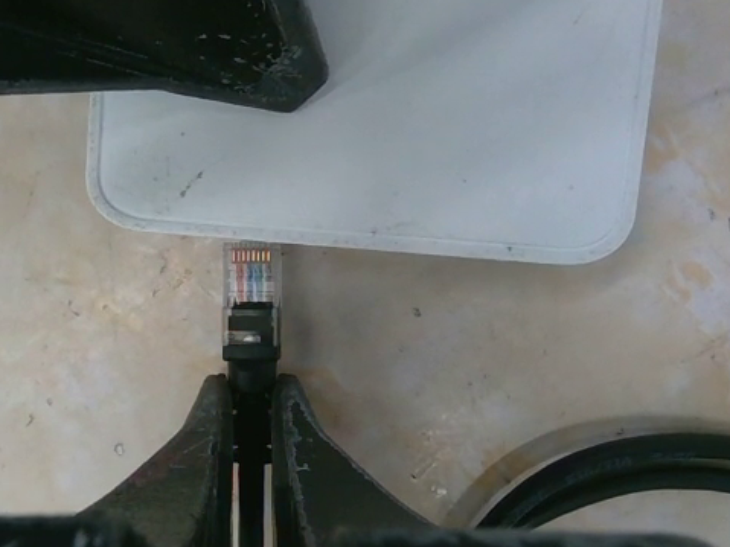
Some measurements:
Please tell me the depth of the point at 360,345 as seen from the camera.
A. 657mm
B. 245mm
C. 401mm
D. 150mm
D. 150mm
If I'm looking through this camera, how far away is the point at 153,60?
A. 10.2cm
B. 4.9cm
A. 10.2cm
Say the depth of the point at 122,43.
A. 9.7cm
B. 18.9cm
A. 9.7cm
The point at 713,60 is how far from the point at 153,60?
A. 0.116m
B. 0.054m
A. 0.116m
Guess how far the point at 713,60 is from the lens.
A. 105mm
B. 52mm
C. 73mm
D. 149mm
D. 149mm
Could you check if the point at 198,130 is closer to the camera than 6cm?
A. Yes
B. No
B. No
